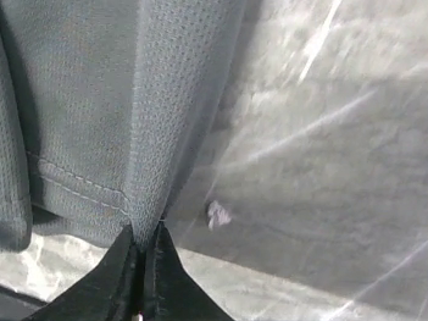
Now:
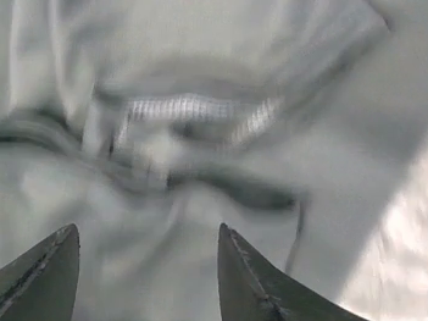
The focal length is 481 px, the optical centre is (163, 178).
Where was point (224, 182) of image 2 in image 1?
out of view
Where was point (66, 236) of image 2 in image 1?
on the gripper
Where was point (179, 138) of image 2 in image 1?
out of view
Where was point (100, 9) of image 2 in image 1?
out of view
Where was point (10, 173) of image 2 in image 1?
out of view
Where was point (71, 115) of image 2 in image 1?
out of view
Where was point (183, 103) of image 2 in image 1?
out of view
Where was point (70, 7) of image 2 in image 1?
out of view
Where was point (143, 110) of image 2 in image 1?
out of view
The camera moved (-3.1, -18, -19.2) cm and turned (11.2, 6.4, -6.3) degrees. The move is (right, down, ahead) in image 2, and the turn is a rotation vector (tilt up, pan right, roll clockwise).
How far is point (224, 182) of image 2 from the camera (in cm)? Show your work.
Same point in image 1: out of view, so can't triangulate
Estimated depth ≈ 23.5 cm
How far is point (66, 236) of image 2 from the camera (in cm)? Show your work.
Same point in image 1: it moves with the camera, so can't triangulate
Estimated depth ≈ 13.2 cm
